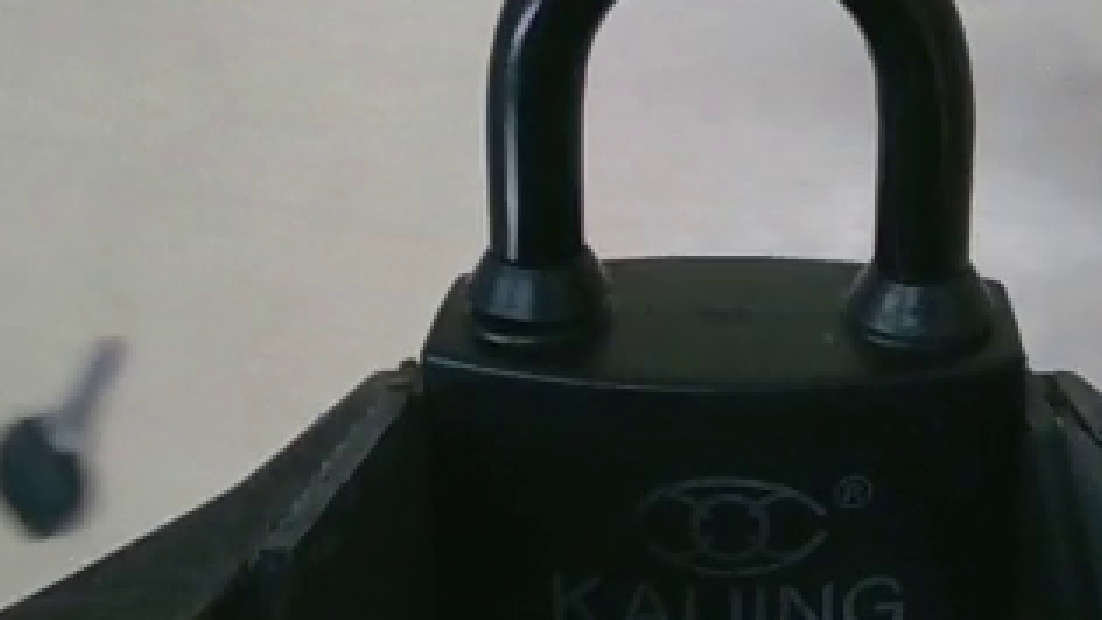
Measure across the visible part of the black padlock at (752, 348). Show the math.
Real span ≈ 5.0 cm
Endpoints: (428, 348), (1019, 348)
Apparent span = 1019 − 428 = 591 px
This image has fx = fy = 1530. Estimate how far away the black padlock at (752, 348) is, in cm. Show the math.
Distance = focal length × real span / apparent span = 1530 × 5.0 / 591 = 12.9 cm
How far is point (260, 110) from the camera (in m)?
0.29
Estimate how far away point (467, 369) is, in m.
0.13
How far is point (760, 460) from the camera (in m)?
0.12
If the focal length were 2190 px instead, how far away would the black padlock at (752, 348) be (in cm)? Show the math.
Distance = focal length × real span / apparent span = 2190 × 5.0 / 591 = 18.5 cm
